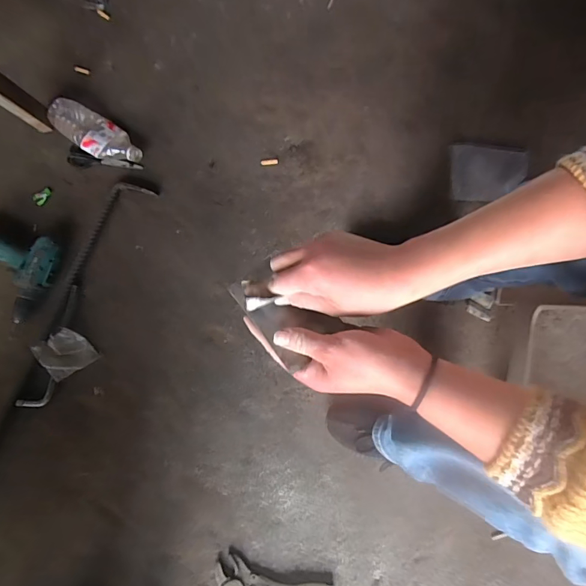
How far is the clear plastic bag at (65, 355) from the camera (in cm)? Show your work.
Edges: (42, 367), (86, 339)
Real span: about 10.2 cm
Apparent span = sqrt((86 - 42)^2 + (367 - 339)^2) = 52 px
Focal length: about 400 px
Depth = focal length * real span / apparent span = 400 * 10.2 / 52 = 78.5 cm
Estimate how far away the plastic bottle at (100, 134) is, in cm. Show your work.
Edges: (47, 108), (141, 161)
Real span: about 22.7 cm
Apparent span = sqrt((141 - 47)^2 + (161 - 108)^2) = 108 px
Depth = focal length * real span / apparent span = 400 * 22.7 / 108 = 84.1 cm
